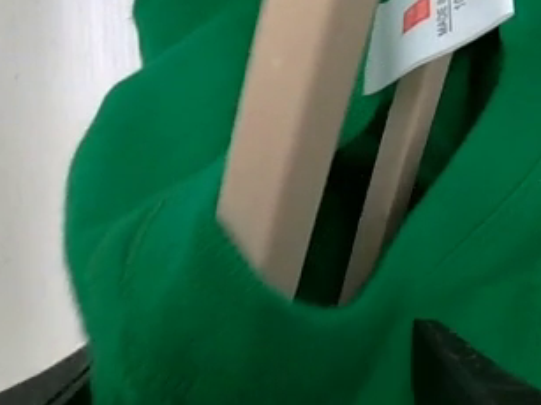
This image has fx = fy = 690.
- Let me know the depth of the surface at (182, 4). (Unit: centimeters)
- Somewhere near 24.1 cm.
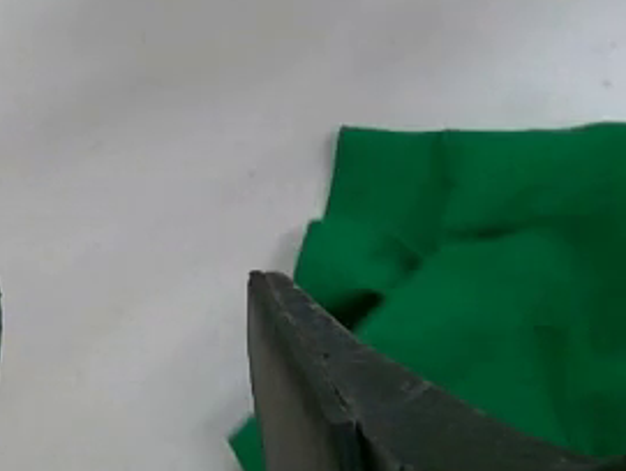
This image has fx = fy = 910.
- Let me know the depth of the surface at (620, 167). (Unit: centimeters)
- Somewhere near 37.7 cm.
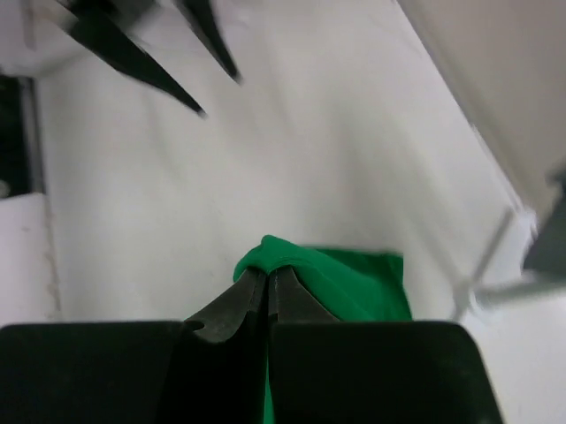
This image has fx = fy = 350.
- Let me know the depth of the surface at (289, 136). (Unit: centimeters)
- Somewhere near 56.0 cm.
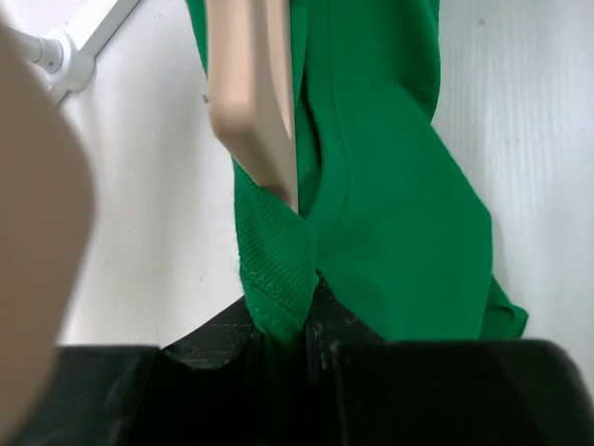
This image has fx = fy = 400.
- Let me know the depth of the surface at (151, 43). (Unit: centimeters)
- Somewhere near 40.2 cm.
